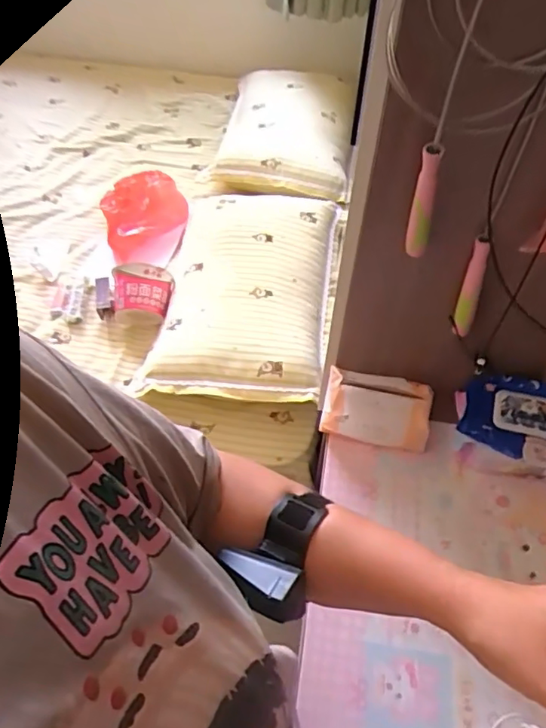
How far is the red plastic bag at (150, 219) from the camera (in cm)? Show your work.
Edge pixels: (150, 170), (150, 265)
True span ≈ 25.9 cm
Span in pixels = 265 − 170 = 95 px
Focal length ≈ 560 px
Distance from the camera = focal length × true span ÷ span in pixels = 560 × 25.9 ÷ 95 = 152.7 cm
